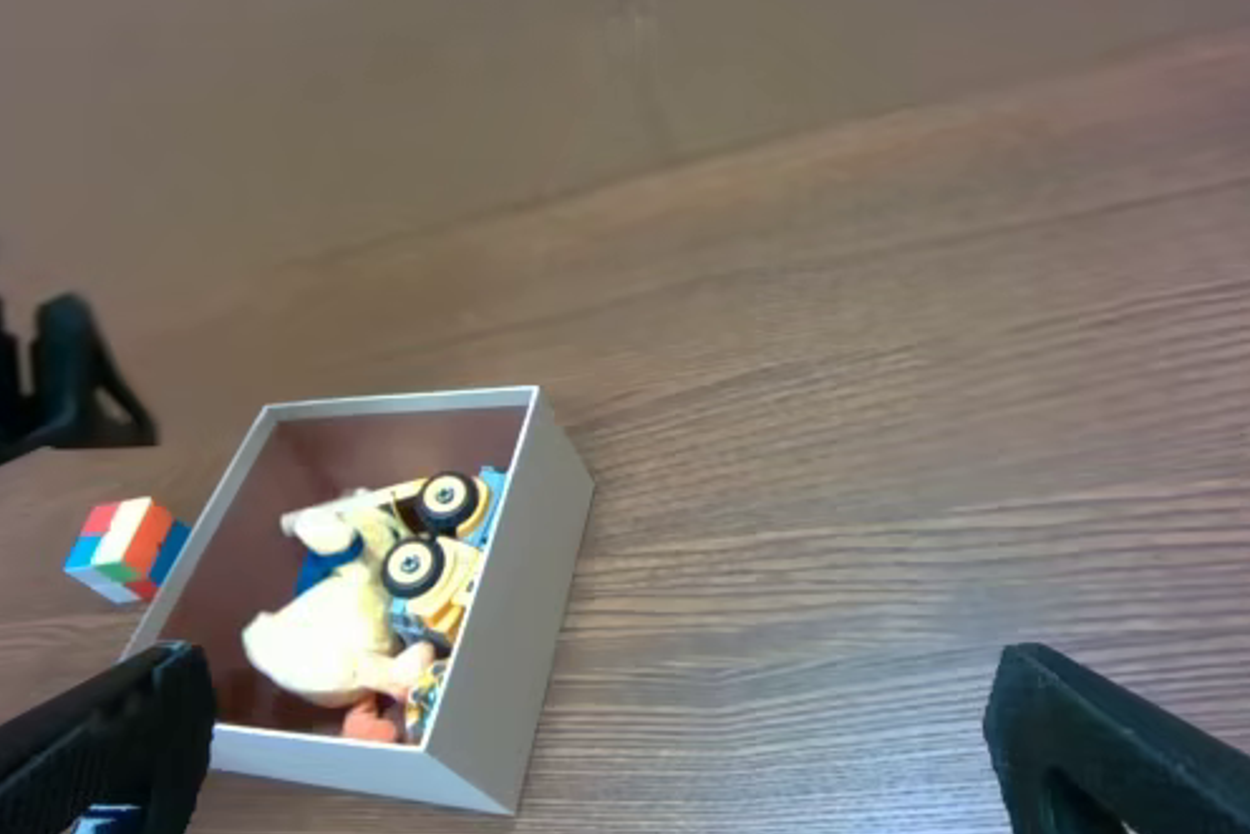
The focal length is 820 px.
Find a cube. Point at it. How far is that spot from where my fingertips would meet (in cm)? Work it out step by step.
Where the fingertips would meet: pixel (585, 693), depth ≈ 9.5 cm
Cube: pixel (132, 535), depth ≈ 53.5 cm
Forward = object depth − fingertip depth = 53.5 − 9.5 = 44.0 cm
Right of the fingertips ≈ -29.9 cm
Down from the fingertips ≈ 5.9 cm
Distance = √(forward² + right² + down²) = √(44.0² + (-29.9)² + 5.9²) = 53.5 cm
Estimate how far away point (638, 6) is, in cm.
59.8
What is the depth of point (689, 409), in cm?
51.1
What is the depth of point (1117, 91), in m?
0.57
